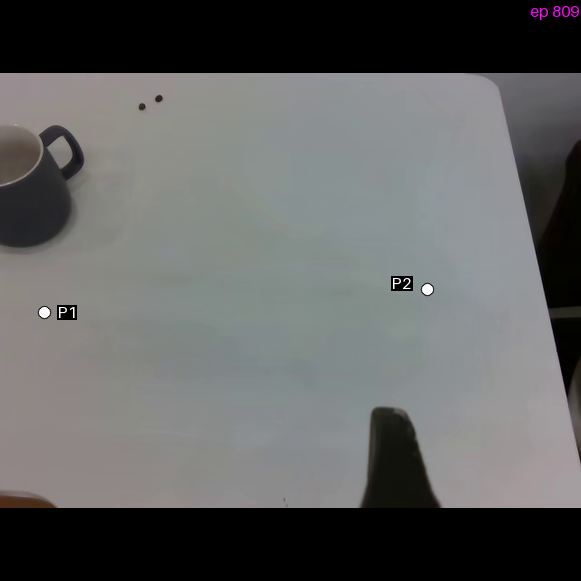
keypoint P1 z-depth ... 50.6 centimetres
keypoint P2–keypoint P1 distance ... 35.7 centimetres
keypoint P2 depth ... 53.4 centimetres
